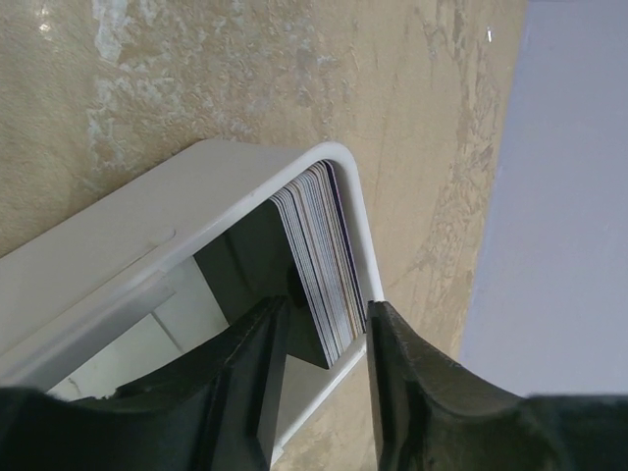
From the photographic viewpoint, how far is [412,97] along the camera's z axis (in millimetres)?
249

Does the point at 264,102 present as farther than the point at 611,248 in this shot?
No

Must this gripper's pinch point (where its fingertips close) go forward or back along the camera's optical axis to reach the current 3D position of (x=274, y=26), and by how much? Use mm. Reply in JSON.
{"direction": "forward", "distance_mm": 21}

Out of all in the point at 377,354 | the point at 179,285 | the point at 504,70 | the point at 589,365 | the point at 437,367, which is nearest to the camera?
the point at 437,367

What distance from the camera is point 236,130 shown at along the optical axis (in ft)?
0.56

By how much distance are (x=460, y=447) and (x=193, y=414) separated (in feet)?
0.12

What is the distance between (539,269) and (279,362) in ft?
1.06

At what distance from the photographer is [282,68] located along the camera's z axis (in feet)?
0.58

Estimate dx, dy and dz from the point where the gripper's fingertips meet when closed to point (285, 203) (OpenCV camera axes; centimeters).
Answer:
(-1.3, -3.5, -2.5)

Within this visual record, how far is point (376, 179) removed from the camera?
248mm

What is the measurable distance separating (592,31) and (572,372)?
297mm

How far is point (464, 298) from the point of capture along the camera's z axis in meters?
0.42

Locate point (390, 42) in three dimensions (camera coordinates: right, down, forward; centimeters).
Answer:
(4.0, -10.2, 22.0)

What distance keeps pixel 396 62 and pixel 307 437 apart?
244 mm

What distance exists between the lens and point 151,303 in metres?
0.10

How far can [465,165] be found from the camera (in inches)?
12.89

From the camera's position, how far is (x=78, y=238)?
0.399 feet

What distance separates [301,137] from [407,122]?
8.8 cm

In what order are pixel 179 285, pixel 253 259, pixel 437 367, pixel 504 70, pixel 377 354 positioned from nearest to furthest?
pixel 437 367
pixel 377 354
pixel 253 259
pixel 179 285
pixel 504 70

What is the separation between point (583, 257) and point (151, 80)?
0.36 metres

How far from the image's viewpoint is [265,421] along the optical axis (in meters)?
0.11

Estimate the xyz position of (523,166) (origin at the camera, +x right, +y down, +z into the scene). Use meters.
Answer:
(0.187, -0.062, 0.360)

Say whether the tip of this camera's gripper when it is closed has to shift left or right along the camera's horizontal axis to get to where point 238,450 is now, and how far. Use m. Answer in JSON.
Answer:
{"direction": "left", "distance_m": 0.020}

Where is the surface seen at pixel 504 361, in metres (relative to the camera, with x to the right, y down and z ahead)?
(0.200, 0.132, 0.422)

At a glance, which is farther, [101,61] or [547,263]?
[547,263]

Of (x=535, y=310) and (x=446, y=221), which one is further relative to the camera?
(x=535, y=310)

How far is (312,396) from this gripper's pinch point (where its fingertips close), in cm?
4.1
